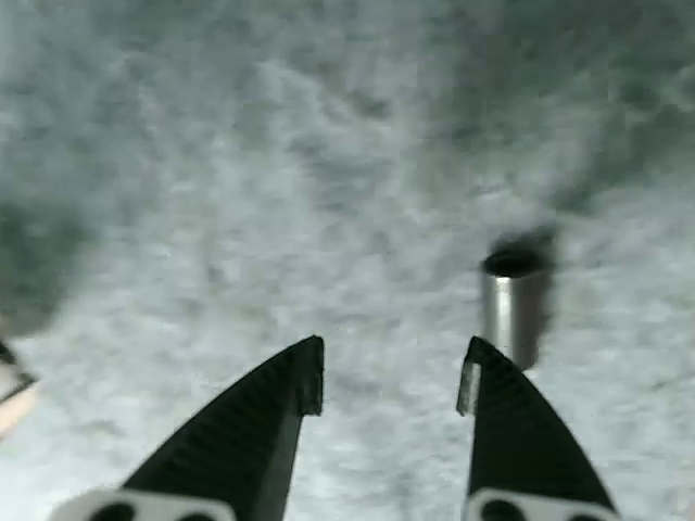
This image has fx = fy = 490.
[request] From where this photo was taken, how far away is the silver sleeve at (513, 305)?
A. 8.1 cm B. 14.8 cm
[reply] B
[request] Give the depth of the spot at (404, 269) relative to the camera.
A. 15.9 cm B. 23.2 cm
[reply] A
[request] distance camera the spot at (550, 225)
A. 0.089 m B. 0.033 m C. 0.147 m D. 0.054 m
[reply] C
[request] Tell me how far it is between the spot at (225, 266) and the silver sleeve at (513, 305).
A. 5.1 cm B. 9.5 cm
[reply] B
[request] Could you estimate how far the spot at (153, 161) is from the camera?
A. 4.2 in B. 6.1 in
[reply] B
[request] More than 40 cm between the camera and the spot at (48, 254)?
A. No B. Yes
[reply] A
